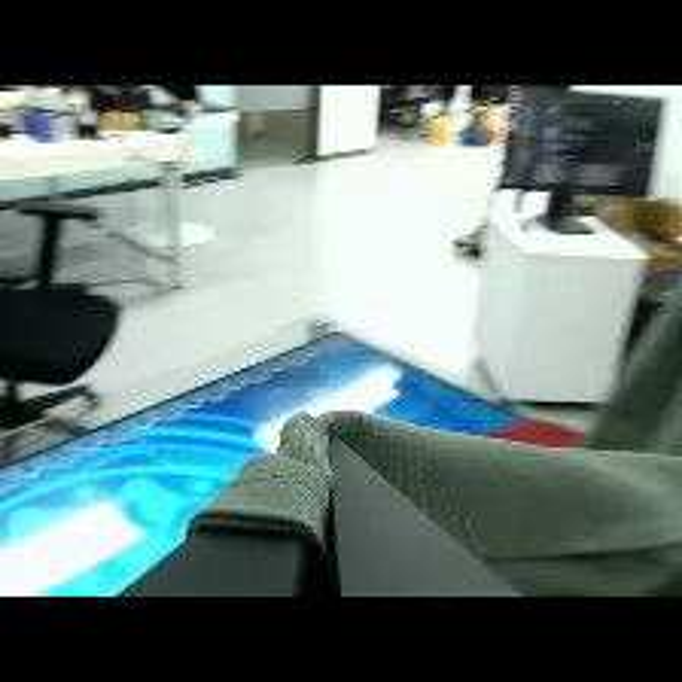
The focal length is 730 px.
What's the camera depth reading for the spot at x=135, y=549, in centimeters? Reply in plain English.
94.1 cm or so.

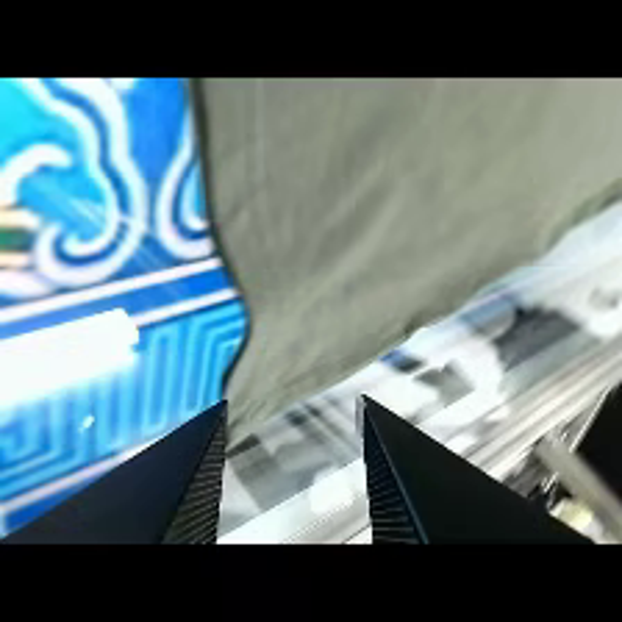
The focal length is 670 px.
What's the camera depth reading for the spot at x=592, y=459, in centimeters? Reply in plain English.
69.4 cm or so.

